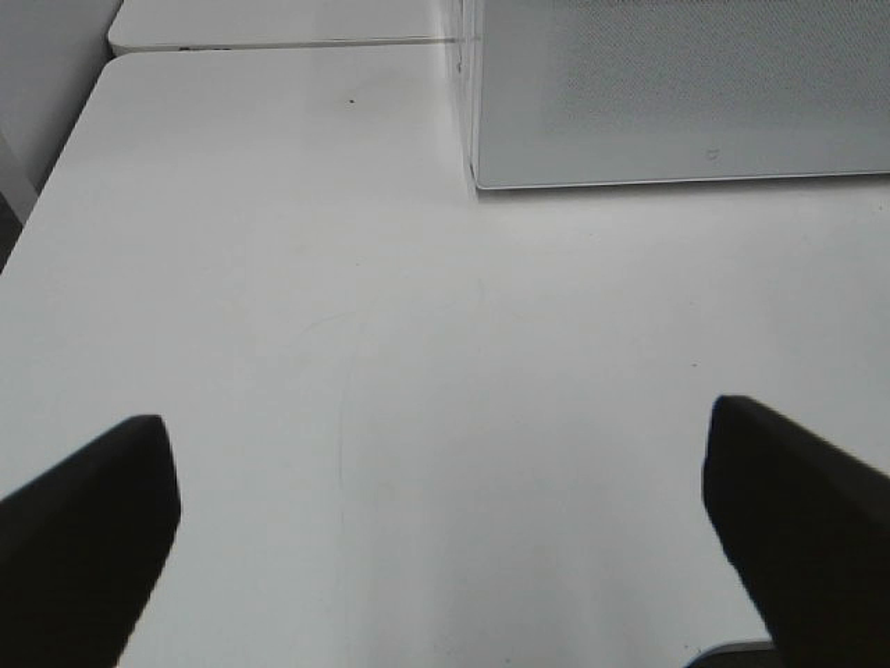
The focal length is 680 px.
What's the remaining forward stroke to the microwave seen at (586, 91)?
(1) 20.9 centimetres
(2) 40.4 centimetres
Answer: 2
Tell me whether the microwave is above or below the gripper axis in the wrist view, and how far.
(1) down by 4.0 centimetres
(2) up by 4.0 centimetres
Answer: 2
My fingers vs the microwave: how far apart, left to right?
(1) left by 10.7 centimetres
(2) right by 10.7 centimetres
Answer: 2
